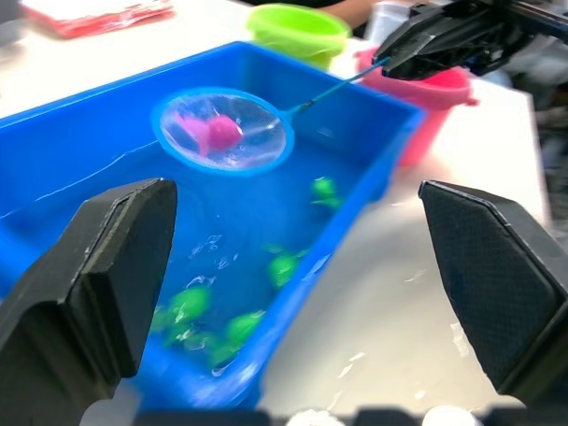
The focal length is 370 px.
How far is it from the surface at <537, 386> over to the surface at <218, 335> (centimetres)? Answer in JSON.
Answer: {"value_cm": 15.7}
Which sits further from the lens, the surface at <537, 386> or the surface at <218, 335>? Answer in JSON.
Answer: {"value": "surface at <218, 335>"}
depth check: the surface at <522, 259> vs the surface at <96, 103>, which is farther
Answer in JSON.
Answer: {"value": "surface at <96, 103>"}
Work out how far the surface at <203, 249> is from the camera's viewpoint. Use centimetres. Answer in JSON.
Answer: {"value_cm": 23.2}
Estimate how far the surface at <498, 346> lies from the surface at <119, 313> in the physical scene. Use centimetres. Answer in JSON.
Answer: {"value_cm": 6.9}
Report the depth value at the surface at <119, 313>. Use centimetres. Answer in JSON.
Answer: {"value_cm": 6.1}
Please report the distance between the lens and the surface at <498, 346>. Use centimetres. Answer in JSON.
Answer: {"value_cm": 6.8}
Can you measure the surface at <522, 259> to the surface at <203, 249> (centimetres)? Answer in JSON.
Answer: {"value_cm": 19.4}
